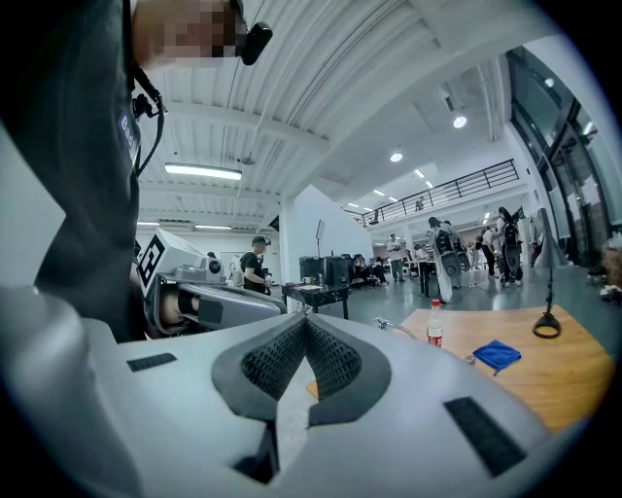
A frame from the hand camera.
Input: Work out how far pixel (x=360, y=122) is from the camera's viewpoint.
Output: 4.5 ft
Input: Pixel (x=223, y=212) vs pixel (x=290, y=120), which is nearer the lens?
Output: pixel (x=290, y=120)
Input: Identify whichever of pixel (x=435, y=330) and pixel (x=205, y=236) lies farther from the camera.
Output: pixel (x=205, y=236)
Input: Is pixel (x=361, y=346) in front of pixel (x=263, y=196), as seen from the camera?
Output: yes
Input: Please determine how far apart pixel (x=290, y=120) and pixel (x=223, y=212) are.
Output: 12.3 ft
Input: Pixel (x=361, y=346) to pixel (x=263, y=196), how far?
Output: 12.2 ft
